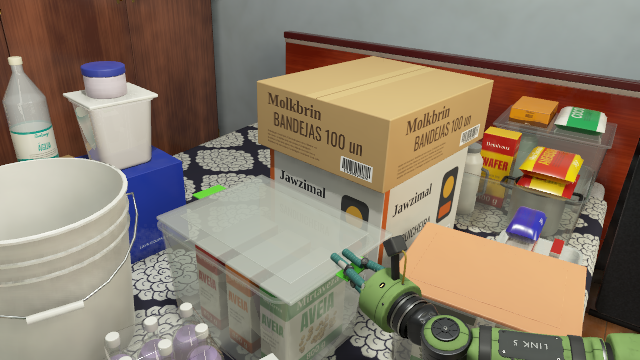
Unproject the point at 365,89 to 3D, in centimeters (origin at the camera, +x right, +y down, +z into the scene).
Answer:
(9.8, -19.5, 102.9)

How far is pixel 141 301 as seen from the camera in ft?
3.549

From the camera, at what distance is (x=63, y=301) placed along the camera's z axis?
2.571 ft

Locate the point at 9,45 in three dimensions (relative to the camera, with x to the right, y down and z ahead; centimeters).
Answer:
(-122.1, -52.9, 187.9)

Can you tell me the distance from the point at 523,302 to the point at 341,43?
1.588 metres

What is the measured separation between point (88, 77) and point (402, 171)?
2.369ft

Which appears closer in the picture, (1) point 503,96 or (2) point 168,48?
(1) point 503,96

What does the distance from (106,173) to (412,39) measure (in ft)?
5.244

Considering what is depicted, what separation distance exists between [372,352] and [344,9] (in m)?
1.761

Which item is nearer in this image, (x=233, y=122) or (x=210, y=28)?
(x=210, y=28)

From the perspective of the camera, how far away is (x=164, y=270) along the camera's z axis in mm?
1186

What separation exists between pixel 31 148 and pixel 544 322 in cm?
117.9

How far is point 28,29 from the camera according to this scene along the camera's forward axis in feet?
6.305

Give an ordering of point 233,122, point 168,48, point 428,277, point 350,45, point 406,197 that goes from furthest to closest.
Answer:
point 233,122, point 168,48, point 350,45, point 406,197, point 428,277

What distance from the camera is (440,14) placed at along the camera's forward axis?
6.733 ft

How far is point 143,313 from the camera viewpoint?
104.7cm

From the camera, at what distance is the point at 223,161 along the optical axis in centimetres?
179.5

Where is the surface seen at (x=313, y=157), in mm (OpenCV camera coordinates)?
(-14, -48, 1013)

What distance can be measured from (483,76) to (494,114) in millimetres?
157

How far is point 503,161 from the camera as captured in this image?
1.472 m

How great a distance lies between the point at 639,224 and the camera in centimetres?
173.6

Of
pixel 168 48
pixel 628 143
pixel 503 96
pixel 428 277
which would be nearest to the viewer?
pixel 428 277

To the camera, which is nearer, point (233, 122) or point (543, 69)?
point (543, 69)
